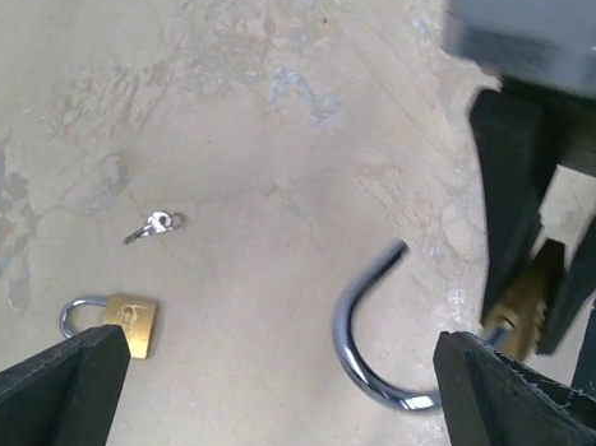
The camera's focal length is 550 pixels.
what depth is point x=87, y=212 at
Report lengths in inches. Format: JSON -> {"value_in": 14.7}
Need the farther of point x=171, y=419 and point x=462, y=158 from the camera. Format: JSON -> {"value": "point x=462, y=158"}
How far does the camera sit from point x=91, y=359 (inches)? Format: JSON -> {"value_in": 4.9}
Compute the depth of point x=296, y=195 in camera coordinates. Report lengths in inches. Format: JSON -> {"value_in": 15.7}
camera to point x=170, y=212 distance pls
Report lengths in inches. Format: JSON -> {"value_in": 15.0}
Estimate how far point x=296, y=195 lies from point x=170, y=212 in the physical scene. Report lengths in inches. Format: JSON -> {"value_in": 3.5}
How far does point x=51, y=199 lie from the point of view of this shot (inches)? Format: JSON -> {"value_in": 14.7}
